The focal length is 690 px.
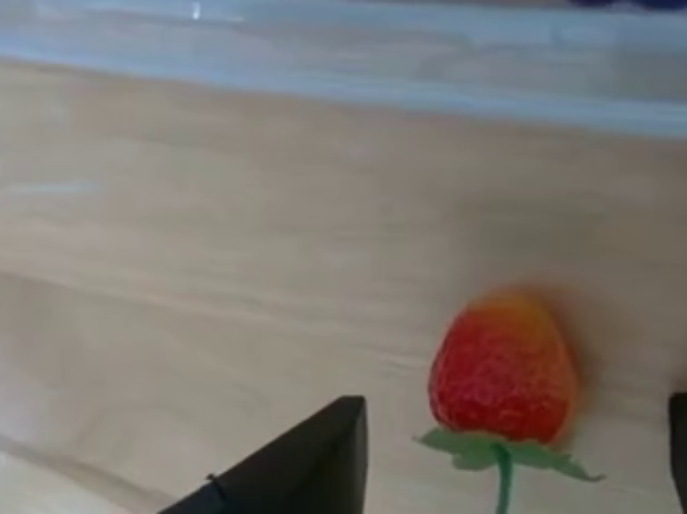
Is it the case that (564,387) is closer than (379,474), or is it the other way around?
(564,387)

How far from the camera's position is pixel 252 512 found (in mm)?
67

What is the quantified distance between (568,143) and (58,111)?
0.104 metres

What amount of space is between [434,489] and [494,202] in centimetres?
5.4

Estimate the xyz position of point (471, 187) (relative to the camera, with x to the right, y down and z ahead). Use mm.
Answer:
(20, -11, 106)

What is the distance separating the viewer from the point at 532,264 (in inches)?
4.08

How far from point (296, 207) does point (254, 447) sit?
5.2cm

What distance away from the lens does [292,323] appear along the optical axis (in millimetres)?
130

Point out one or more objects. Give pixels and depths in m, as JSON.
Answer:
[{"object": "small red strawberry", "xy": [500, 370], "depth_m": 0.097}]

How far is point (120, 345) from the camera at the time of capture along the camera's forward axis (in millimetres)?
156

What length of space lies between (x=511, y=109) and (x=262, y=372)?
7.0cm

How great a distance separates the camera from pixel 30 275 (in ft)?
0.545

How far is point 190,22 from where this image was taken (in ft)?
0.419

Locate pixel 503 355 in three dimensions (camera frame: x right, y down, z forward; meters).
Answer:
(0.024, 0.014, 0.098)

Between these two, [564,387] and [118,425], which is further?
[118,425]

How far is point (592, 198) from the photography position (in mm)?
97

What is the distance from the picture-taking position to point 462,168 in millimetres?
106

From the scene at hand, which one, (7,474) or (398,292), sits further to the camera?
(7,474)
